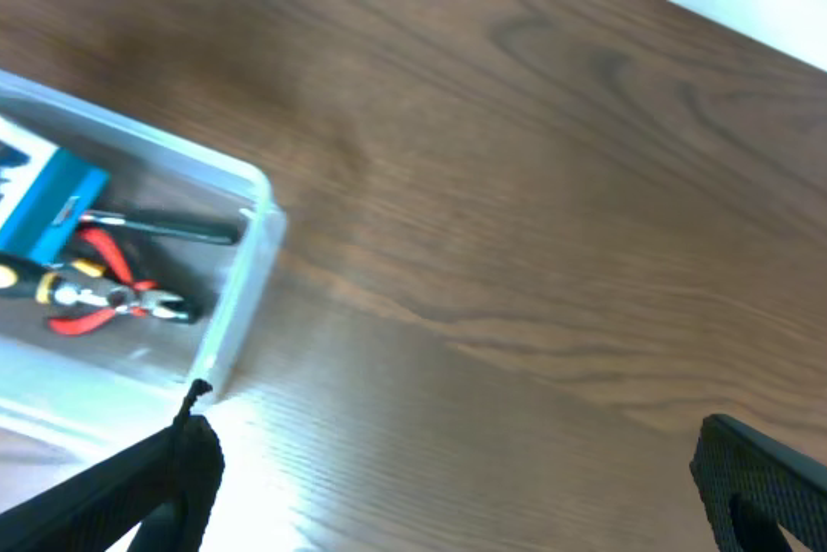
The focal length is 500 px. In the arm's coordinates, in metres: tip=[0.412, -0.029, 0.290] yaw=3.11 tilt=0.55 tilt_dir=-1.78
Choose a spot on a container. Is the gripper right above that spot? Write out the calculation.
Container: pixel (84, 391)
Where the gripper would land: (414, 361)
Error right in the image ≈ -0.248 m
Error up in the image ≈ -0.022 m
Image right, in the arm's axes = (cos(yaw), sin(yaw)) = (cos(3.11), sin(3.11)) = (-1.000, 0.032)
Image up, in the arm's axes = (-sin(yaw), cos(yaw)) = (-0.032, -1.000)
Move = error right × image right + error up × image up = -0.248 × (-1.000, 0.032) + (-0.022) × (-0.032, -1.000) = (0.249, 0.014) m
New position = tip + move = (0.412, -0.029) + (0.249, 0.014) = (0.661, -0.015) m
Distance to move = √(0.249² + 0.014²) = 0.249 m
Lined up (within 0.02 m)? 0.249 ≥ 0.02, so no
